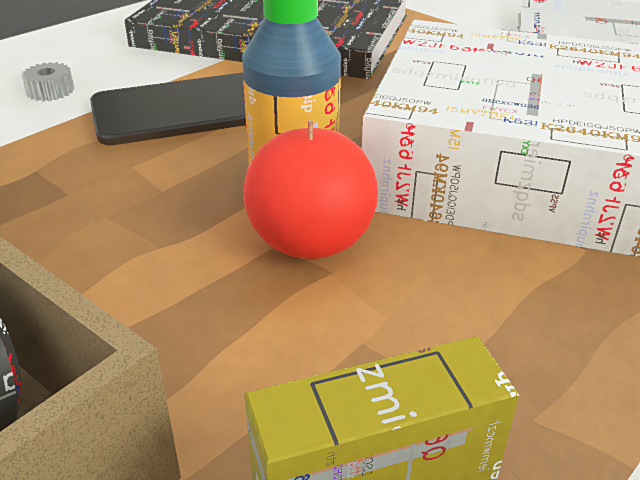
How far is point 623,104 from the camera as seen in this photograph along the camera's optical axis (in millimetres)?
413

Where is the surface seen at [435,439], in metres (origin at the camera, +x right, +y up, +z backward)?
(0.036, -0.062, -0.222)

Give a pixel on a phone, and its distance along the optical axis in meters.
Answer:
(168, 109), 0.525 meters

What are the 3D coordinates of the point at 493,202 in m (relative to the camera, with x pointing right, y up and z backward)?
(0.099, 0.021, -0.410)

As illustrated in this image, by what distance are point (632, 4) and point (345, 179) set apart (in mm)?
455

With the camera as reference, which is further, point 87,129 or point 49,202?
point 87,129

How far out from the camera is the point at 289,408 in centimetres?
21.6

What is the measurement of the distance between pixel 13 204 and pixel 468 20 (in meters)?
0.46

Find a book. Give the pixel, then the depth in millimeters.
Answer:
(241, 18), 625 millimeters

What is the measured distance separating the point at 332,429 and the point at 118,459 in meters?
0.09

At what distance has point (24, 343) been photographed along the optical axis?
311mm

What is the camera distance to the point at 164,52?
627 mm

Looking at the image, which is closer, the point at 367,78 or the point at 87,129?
the point at 87,129

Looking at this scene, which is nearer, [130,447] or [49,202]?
[130,447]

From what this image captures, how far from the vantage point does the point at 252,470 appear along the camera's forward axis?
9.53 inches

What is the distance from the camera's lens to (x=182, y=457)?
29.8 cm

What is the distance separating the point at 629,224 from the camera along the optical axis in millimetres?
394

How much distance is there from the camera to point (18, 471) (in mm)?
216
